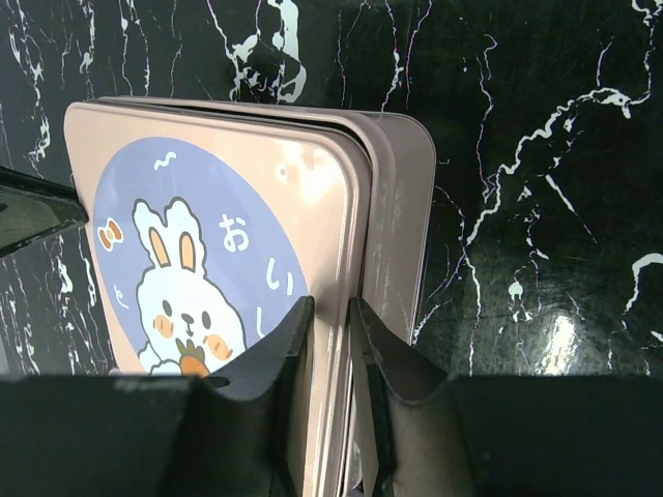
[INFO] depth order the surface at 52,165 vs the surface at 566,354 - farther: surface at 52,165
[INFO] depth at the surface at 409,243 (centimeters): 16.6
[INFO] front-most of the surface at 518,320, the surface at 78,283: surface at 518,320
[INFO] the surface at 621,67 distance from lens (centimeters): 13.8
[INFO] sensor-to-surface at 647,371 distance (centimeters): 15.7
